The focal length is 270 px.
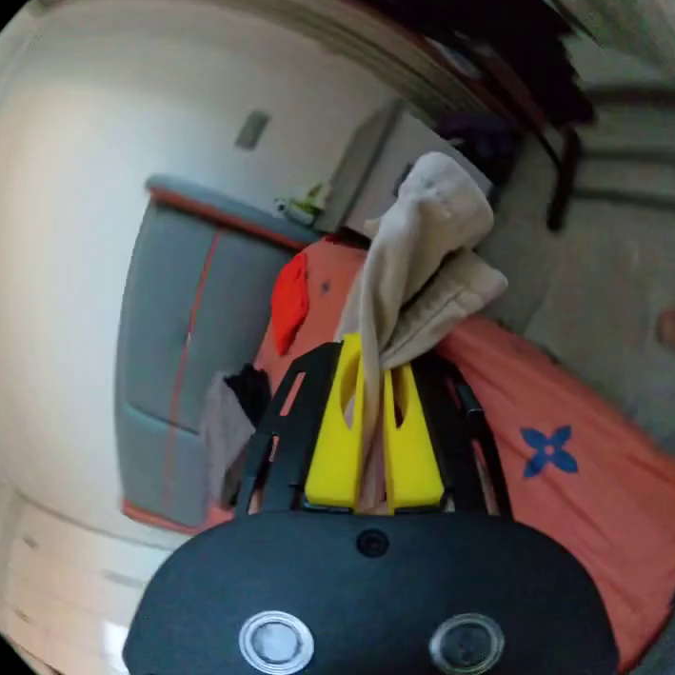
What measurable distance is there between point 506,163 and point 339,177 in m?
0.679

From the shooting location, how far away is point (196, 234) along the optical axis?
866mm

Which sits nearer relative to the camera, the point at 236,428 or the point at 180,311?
the point at 236,428

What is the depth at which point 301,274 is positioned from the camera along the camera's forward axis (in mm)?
731

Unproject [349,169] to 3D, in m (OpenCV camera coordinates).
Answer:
(0.031, -0.566, 0.813)

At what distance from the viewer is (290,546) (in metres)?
0.044

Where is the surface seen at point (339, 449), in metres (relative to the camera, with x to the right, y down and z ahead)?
(0.000, 0.031, 0.071)

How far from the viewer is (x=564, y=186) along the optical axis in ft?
1.897

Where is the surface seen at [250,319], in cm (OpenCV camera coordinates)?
(-33.6, -6.9, 101.8)

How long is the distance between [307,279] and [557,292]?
718 mm

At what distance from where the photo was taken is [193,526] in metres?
1.457

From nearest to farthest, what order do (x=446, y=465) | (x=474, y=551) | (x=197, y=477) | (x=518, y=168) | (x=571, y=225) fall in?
(x=474, y=551), (x=446, y=465), (x=571, y=225), (x=518, y=168), (x=197, y=477)

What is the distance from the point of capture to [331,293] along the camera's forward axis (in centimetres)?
51.9

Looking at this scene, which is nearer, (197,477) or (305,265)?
(305,265)

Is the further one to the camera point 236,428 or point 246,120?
point 246,120

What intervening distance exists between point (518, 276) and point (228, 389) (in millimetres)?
972

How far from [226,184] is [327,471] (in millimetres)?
1205

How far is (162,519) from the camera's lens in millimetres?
1390

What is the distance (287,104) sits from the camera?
33.98 inches

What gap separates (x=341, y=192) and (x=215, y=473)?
0.962 m

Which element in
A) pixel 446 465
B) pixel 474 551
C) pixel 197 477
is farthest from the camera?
pixel 197 477

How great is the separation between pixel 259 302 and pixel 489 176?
1017 millimetres

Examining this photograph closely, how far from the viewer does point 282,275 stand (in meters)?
0.812
